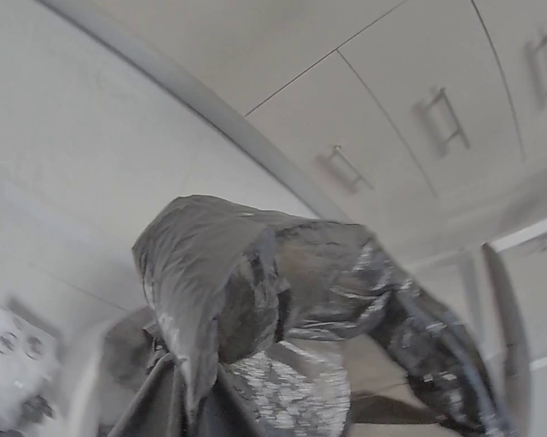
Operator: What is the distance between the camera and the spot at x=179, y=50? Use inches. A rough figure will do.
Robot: 17 in
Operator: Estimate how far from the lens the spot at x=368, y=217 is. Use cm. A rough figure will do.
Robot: 79 cm
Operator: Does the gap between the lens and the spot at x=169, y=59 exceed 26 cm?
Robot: yes
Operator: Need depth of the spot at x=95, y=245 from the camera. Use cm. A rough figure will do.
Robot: 36 cm
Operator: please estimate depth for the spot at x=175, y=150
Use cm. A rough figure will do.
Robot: 53 cm
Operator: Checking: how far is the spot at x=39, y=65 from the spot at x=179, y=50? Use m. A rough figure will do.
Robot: 0.25 m
